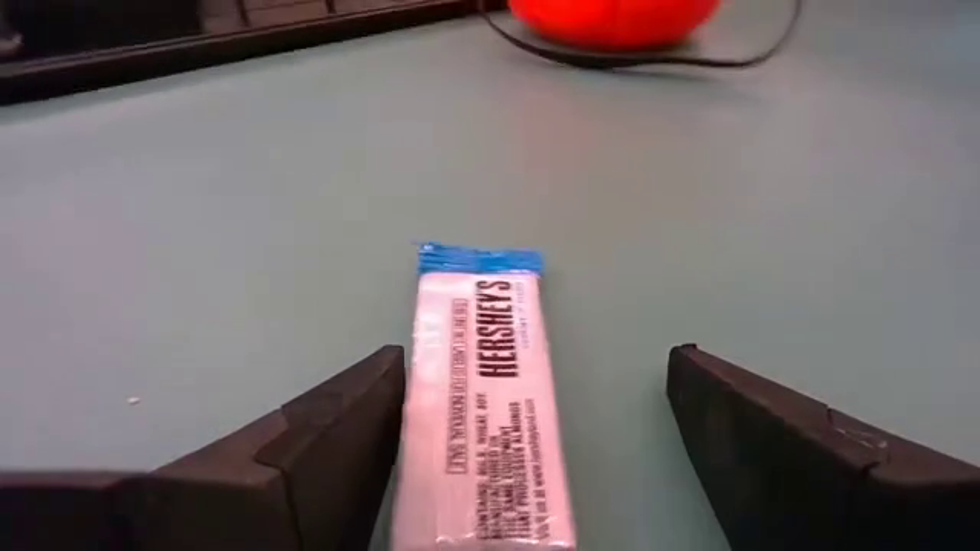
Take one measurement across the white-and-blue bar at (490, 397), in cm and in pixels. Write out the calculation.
True size: about 2.8 cm
Edge pixels: (408, 397), (555, 397)
Size in the image = 555 - 408 = 147 px
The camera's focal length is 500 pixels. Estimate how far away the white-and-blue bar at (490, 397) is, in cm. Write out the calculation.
Depth = focal length * true size / size in the image = 500 * 2.8 / 147 = 9.5 cm
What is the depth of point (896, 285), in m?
0.14
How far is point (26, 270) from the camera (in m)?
0.13
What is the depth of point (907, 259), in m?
0.14
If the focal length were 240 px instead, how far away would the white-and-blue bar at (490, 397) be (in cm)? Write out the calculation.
Depth = focal length * true size / size in the image = 240 * 2.8 / 147 = 4.6 cm
